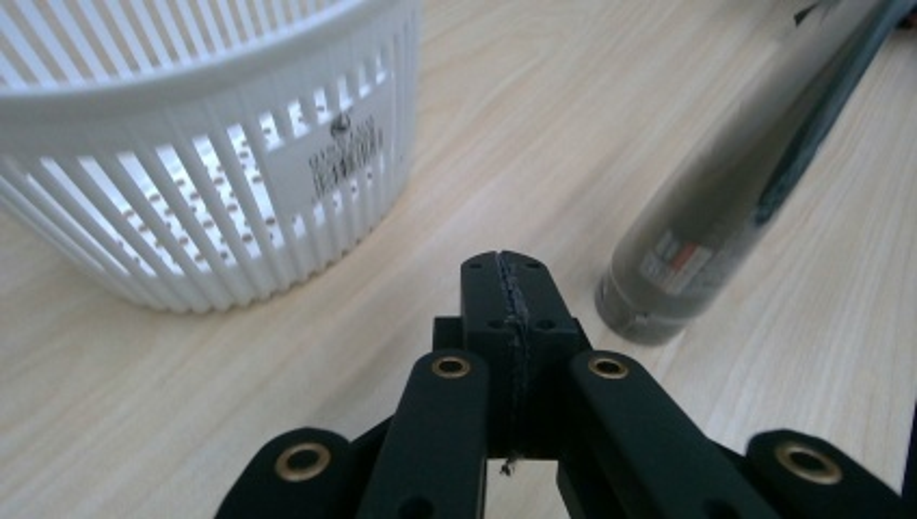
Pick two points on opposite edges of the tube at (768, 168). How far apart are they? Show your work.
Actual size ≈ 2.2 cm
Edges: (721, 132), (795, 189)
Apparent size = sqrt((795 - 721)^2 + (189 - 132)^2) = 93 px
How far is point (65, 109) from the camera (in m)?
0.09
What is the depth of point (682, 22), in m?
0.33
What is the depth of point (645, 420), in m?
0.06
